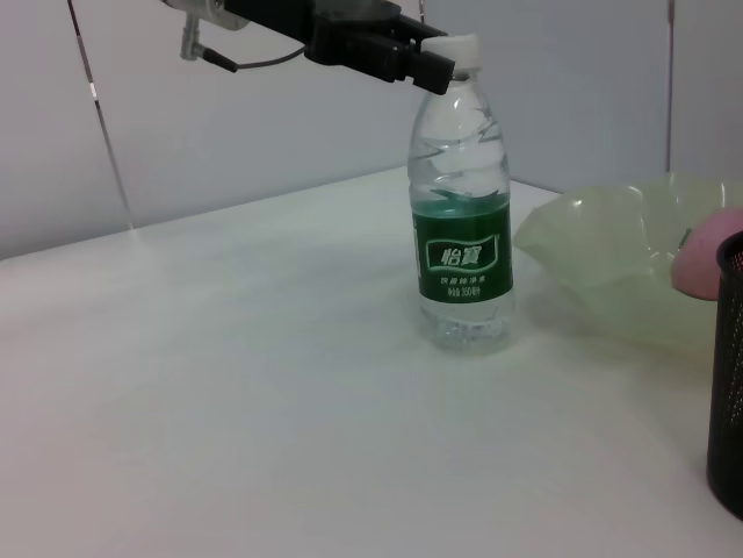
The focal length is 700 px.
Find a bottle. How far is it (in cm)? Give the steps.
Pixel: (457, 163)
Opposite edges: (450, 37), (469, 347)
Apparent size = sqrt((469 - 450)**2 + (347 - 37)**2) = 311 px
Real size ~ 19.0 cm
Depth = focal length * real size / apparent size = 700 * 19.0 / 311 = 42.8 cm
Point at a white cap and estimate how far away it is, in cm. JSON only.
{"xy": [460, 49], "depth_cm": 39.4}
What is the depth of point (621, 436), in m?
0.347
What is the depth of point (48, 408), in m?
0.447
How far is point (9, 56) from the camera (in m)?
0.729
